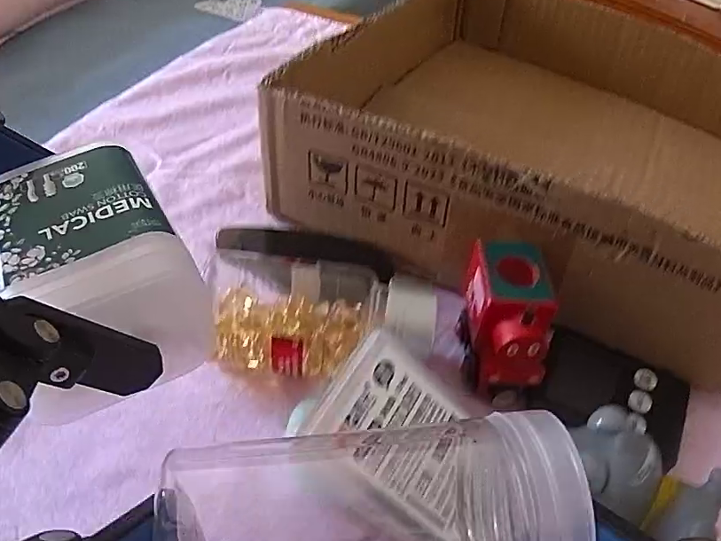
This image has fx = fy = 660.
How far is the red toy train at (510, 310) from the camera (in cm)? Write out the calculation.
Physical size: about 5.9 cm
Opposite edges: (507, 241), (515, 387)
Apparent size = sqrt((515 - 507)^2 + (387 - 241)^2) = 146 px
Depth = focal length * physical size / apparent size = 660 * 5.9 / 146 = 26.7 cm
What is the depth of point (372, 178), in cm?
28.7
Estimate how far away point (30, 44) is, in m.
0.62
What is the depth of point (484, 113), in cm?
39.6
